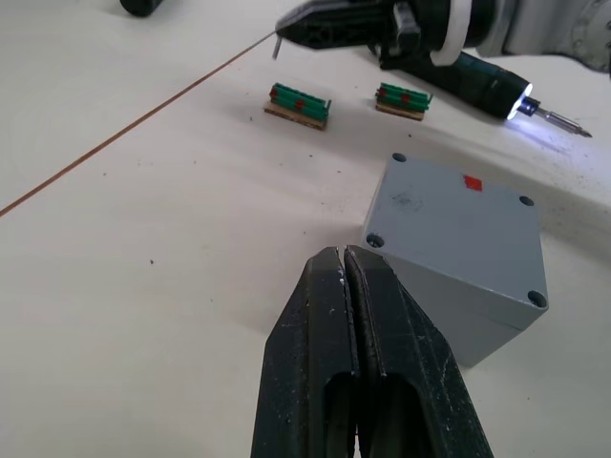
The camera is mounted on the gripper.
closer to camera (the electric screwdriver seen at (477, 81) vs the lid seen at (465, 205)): lid
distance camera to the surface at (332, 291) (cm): 7.3
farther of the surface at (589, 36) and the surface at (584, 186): surface at (584, 186)
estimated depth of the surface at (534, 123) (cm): 37.4
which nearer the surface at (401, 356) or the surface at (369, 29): surface at (401, 356)
